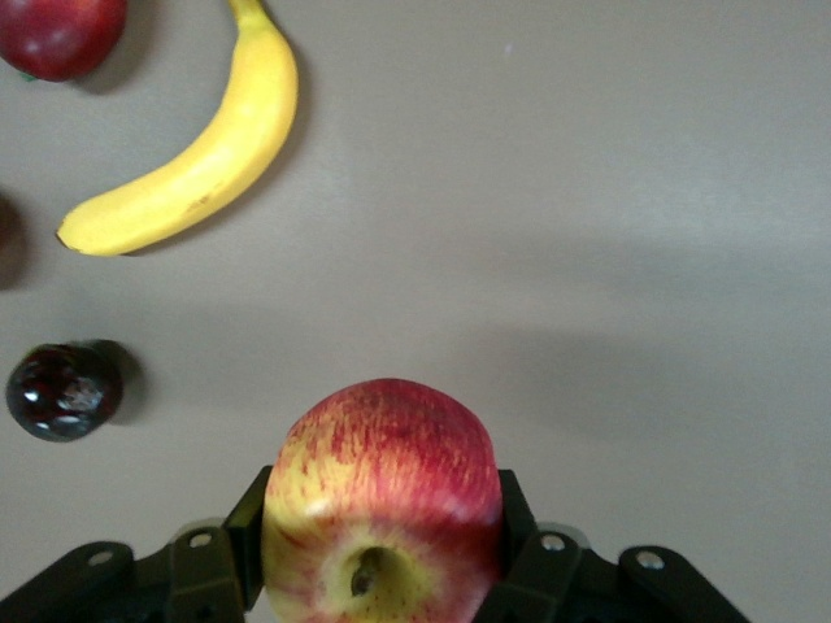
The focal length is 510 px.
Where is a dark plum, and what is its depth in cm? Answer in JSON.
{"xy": [62, 390], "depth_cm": 29.9}
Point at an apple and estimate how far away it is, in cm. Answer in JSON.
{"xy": [384, 501], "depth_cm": 11.6}
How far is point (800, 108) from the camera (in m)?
0.307
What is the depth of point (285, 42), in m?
0.289
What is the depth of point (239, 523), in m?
0.123
